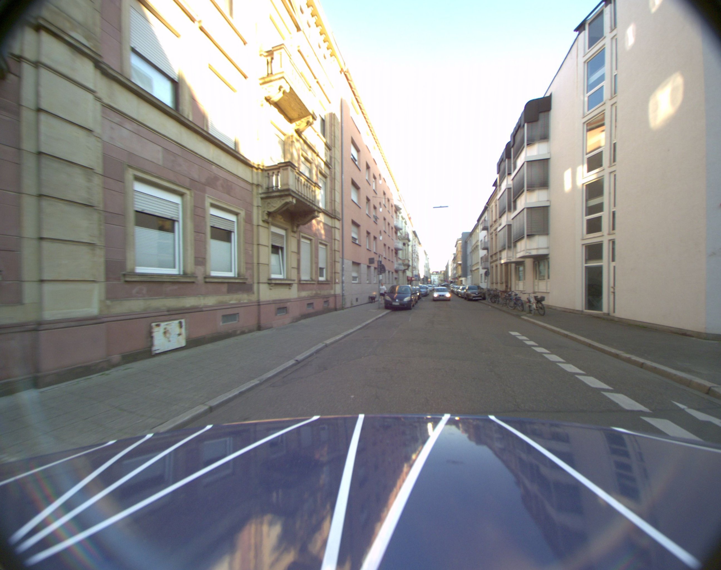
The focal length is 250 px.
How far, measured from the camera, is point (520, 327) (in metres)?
10.0

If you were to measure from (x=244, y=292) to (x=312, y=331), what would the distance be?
2562mm

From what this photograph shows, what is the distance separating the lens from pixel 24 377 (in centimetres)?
347

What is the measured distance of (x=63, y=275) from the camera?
12.5 ft

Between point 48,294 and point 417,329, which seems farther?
point 417,329

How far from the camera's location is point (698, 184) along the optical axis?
6.52 metres

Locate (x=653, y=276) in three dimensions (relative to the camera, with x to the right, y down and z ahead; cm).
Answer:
(907, -35, 787)

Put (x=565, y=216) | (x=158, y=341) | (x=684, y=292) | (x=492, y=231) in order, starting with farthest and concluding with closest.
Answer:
(x=492, y=231), (x=565, y=216), (x=684, y=292), (x=158, y=341)

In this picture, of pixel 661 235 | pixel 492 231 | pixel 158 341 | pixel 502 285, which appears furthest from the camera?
pixel 492 231

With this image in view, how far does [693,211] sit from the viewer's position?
6.67m

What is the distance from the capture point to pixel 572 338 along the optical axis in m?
7.58

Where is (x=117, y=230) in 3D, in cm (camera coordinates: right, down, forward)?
(-440, -102, 456)

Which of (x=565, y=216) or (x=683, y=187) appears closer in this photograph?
(x=683, y=187)

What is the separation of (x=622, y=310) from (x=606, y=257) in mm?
2931

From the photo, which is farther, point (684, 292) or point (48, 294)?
point (684, 292)

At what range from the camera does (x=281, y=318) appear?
908 cm

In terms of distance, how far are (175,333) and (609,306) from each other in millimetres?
15599

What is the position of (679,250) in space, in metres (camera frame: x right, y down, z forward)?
(8.83, -1.03, 7.03)

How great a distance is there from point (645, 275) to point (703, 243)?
6.65 feet

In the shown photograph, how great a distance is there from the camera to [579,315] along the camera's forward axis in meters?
12.2

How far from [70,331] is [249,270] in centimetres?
420

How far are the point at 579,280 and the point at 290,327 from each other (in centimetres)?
1349

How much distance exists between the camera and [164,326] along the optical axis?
5.25m
